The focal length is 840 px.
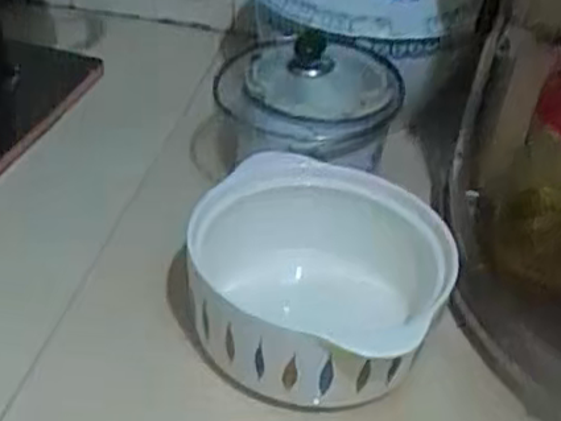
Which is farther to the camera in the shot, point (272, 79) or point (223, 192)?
point (272, 79)

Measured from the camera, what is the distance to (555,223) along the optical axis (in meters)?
0.657

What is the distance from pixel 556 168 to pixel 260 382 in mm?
280

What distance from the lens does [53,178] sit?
75.5cm

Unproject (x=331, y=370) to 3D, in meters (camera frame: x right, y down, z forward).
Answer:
(0.030, 0.094, 0.499)

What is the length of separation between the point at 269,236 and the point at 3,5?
14.04 inches

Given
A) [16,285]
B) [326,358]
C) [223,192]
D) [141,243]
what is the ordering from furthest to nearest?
[16,285] → [141,243] → [223,192] → [326,358]

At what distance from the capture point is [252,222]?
0.600m

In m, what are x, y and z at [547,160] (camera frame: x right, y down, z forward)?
(0.193, -0.036, 0.631)

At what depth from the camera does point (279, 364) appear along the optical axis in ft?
1.642

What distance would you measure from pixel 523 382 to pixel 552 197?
0.504 ft

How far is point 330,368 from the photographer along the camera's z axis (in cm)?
49.8

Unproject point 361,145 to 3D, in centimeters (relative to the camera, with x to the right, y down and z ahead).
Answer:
(5.8, -4.7, 62.0)

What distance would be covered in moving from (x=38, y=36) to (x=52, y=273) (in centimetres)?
39.6

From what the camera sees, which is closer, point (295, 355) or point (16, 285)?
point (295, 355)

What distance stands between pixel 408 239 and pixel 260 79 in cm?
16.8

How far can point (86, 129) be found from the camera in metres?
0.735

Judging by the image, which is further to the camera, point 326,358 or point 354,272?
point 354,272

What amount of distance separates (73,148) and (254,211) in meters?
0.220

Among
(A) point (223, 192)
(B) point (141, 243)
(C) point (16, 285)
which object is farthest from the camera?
(C) point (16, 285)

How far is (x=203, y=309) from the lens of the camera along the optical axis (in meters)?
0.504

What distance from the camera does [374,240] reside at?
2.017 feet

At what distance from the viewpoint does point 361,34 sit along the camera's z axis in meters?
0.686
